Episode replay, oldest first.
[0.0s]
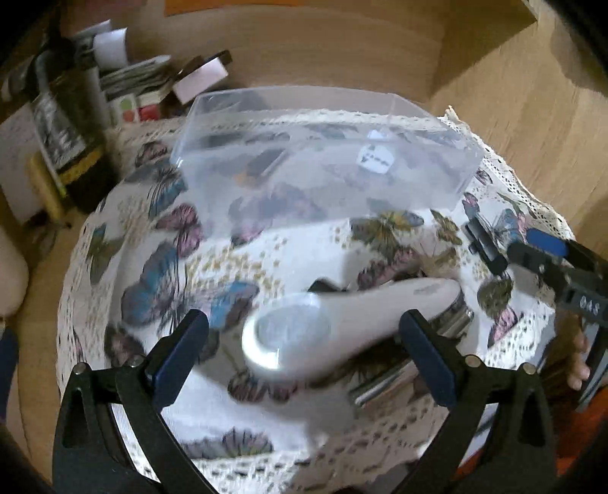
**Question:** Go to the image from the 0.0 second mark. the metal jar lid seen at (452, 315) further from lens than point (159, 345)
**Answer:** yes

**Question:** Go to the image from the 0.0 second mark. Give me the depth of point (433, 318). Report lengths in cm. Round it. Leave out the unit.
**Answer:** 13

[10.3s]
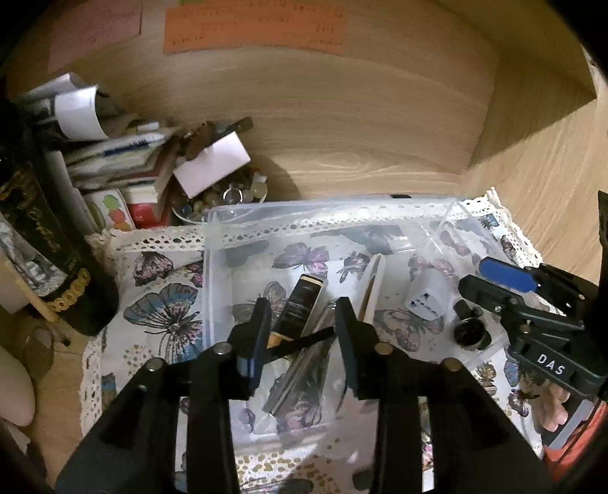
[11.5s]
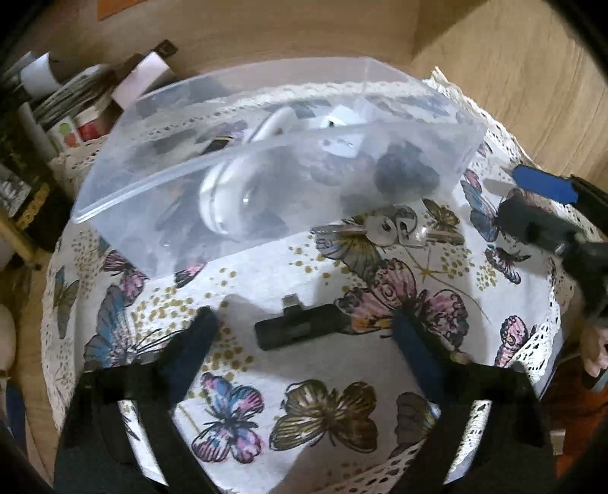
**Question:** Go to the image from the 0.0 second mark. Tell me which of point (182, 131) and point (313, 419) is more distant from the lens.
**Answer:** point (182, 131)

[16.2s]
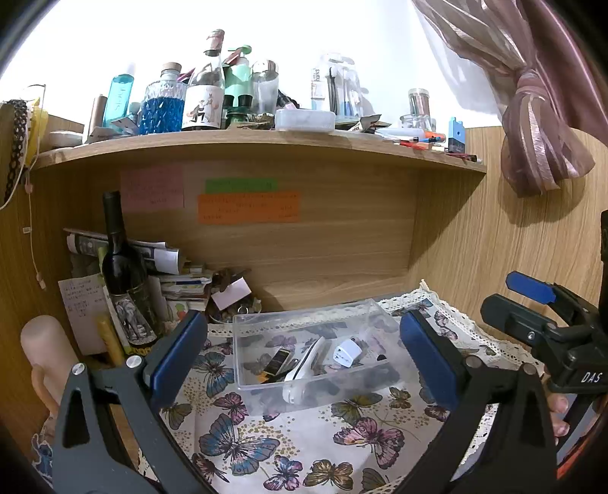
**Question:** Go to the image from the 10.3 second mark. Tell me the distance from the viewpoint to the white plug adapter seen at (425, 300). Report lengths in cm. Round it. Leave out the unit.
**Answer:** 18

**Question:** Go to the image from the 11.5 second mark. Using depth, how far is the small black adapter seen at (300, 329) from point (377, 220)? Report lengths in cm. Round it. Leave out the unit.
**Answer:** 9

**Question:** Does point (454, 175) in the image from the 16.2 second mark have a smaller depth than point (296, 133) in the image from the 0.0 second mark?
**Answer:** no

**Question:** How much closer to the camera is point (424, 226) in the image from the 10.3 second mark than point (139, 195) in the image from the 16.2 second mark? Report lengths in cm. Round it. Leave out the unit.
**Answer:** 7

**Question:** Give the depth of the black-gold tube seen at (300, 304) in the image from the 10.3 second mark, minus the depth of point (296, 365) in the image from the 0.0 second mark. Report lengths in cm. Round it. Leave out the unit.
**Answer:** 10

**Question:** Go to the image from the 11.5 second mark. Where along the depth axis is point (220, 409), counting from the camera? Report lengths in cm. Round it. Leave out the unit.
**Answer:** 9

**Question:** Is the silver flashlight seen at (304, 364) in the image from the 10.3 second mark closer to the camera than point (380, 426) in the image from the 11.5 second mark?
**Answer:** no

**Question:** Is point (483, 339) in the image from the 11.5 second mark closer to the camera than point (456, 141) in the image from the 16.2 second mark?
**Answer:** yes

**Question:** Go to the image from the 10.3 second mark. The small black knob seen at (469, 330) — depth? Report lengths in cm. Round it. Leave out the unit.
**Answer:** 18

